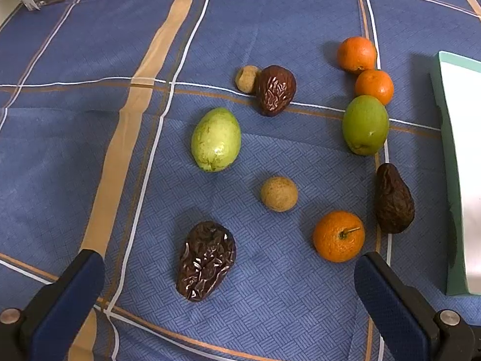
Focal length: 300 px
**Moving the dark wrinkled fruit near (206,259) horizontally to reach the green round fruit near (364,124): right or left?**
right

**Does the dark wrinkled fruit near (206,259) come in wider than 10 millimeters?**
yes

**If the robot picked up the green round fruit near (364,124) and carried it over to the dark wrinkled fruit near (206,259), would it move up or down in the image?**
down

